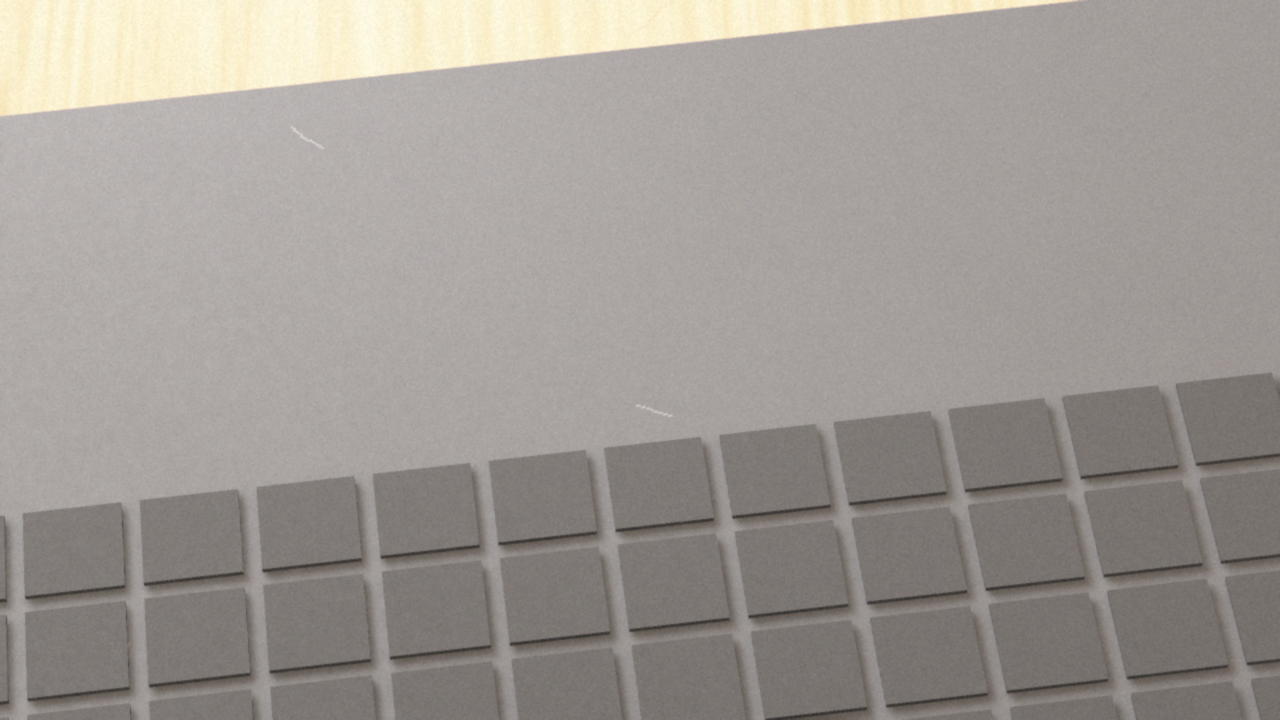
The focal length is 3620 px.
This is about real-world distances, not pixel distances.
The distance separating pixel (1136,106) and pixel (694,461) is roughly 11 cm.
From pixel (197,373) to pixel (550,706) it is 9 cm.
The range from the camera to pixel (1030,164) is 63 cm.
From the lens, pixel (550,706) is about 56 cm away.
The photo places pixel (1136,106) at a depth of 63 cm.
Pixel (694,461) lies at roughly 59 cm from the camera.
Pixel (1134,7) appears at a camera distance of 65 cm.
